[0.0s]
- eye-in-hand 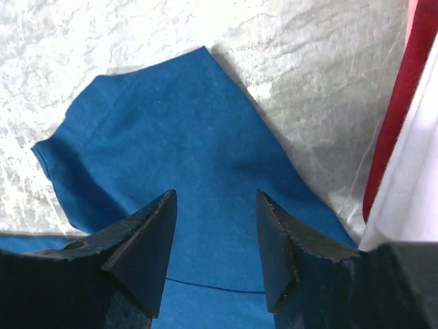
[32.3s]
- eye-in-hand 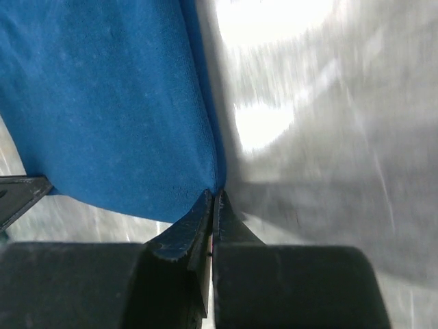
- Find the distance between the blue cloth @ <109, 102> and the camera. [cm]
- 16.4 cm, roughly.
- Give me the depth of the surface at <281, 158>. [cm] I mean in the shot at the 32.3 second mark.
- Somewhere near 12.2 cm.
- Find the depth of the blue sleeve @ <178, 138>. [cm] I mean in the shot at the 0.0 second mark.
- Around 17.4 cm.
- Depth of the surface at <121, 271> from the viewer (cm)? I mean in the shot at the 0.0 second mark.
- It's about 7.2 cm away.
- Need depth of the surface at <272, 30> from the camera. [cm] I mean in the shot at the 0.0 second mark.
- Approximately 14.0 cm.
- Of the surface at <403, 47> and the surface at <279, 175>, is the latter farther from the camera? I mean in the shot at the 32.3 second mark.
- yes
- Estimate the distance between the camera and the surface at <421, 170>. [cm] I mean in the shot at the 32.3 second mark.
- I'd say 9.5 cm.
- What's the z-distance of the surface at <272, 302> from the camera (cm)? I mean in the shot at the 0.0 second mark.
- The camera is 9.5 cm from the surface at <272, 302>.
